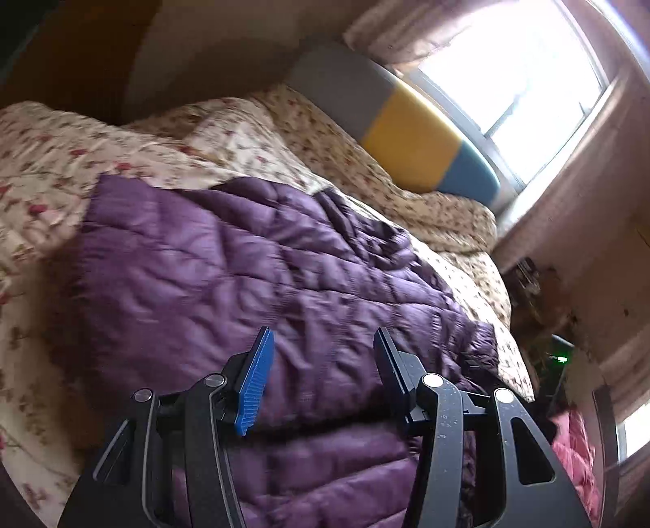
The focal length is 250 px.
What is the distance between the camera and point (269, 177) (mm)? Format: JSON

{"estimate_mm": 463}

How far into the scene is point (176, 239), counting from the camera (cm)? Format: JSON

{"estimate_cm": 16.2}

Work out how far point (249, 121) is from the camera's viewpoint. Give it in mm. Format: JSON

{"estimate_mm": 507}

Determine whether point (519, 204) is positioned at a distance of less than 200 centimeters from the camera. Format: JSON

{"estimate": true}

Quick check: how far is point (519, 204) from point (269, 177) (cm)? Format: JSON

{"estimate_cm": 141.4}

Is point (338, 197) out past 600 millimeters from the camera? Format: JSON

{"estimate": false}

